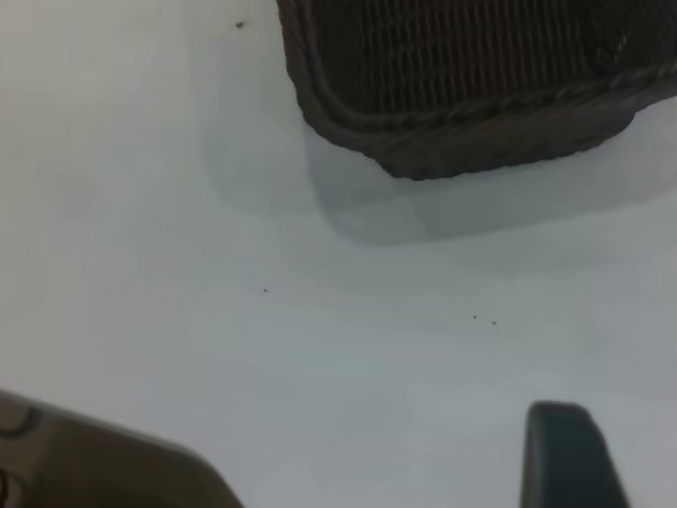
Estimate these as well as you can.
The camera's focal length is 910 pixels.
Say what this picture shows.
A dark woven basket sits on a pale surface with a few small dark specks, with parts of a gripper visible along the bottom edge.
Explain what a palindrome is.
A palindrome is a word or phrase that reads the same forwards and backwards, such as "level".
Pick the nearer of the black basket @ [507, 134] and pixel [122, 115]. Reply in plain English.
Looks like the black basket @ [507, 134].
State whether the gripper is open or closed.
It is open.
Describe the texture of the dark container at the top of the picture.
It has a woven, ribbed texture with a braided-looking rim.
